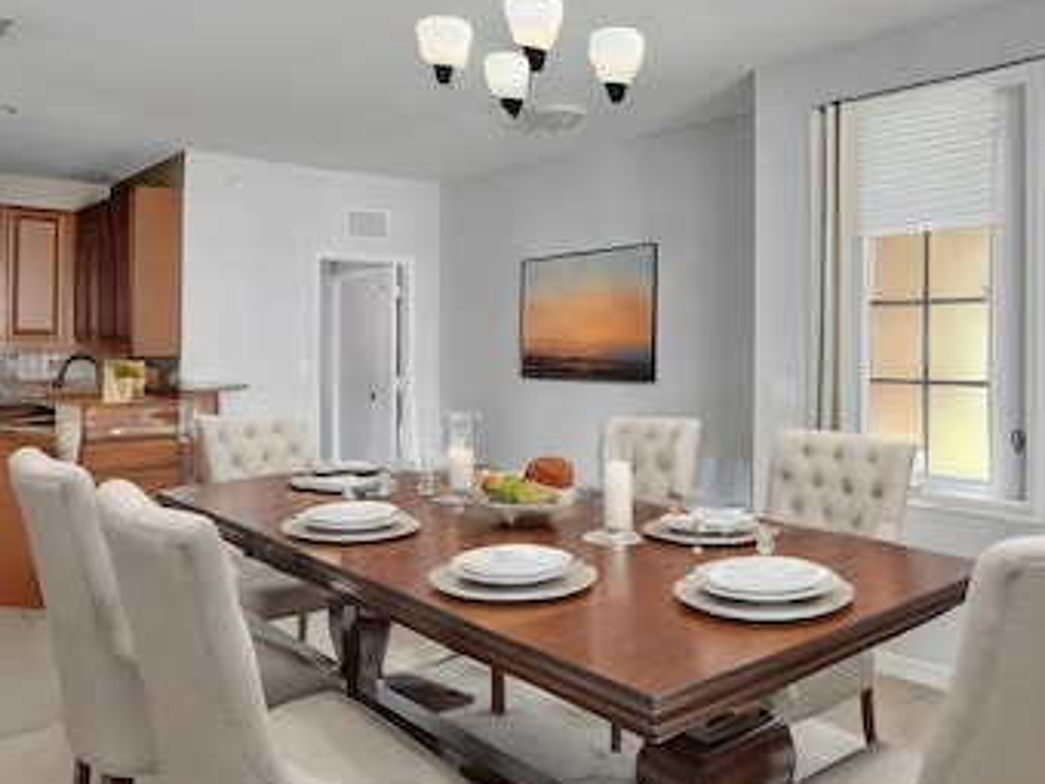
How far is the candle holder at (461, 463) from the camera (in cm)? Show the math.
Endpoints: (458, 409), (457, 505)
Physical span ~ 28.4 cm
Span in pixels = sqrt((458 - 457)**2 + (505 - 409)**2) = 96 px
Focal length ~ 890 px
Distance from the camera = focal length * physical span / span in pixels = 890 * 28.4 / 96 = 263.3 cm
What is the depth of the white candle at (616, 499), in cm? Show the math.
Endpoints: (619, 459), (618, 531)
Physical span ~ 17.8 cm
Span in pixels = sqrt((619 - 618)**2 + (531 - 459)**2) = 72 px
Distance from the camera = focal length * physical span / span in pixels = 890 * 17.8 / 72 = 220.0 cm
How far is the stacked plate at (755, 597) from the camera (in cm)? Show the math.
Endpoints: (673, 589), (854, 589)
Physical span ~ 34.0 cm
Span in pixels = 854 - 673 = 181 px
Distance from the camera = focal length * physical span / span in pixels = 890 * 34.0 / 181 = 167.2 cm
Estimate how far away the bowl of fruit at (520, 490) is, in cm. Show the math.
Endpoints: (477, 500), (575, 478)
Physical span ~ 26.5 cm
Span in pixels = sqrt((575 - 477)**2 + (500 - 478)**2) = 100 px
Distance from the camera = focal length * physical span / span in pixels = 890 * 26.5 / 100 = 235.8 cm
